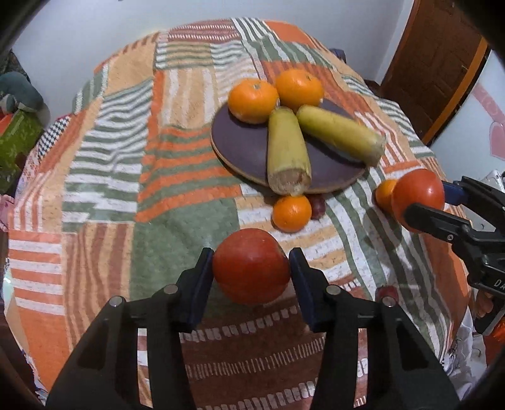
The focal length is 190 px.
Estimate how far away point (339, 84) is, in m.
0.333
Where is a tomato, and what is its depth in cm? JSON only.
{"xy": [249, 262], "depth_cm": 9.5}
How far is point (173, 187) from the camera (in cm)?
17.3
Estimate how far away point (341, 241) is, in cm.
15.8
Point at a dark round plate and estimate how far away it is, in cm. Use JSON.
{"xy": [239, 143], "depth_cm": 20.4}
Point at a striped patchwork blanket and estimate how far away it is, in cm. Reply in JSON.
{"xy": [125, 190], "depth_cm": 17.9}
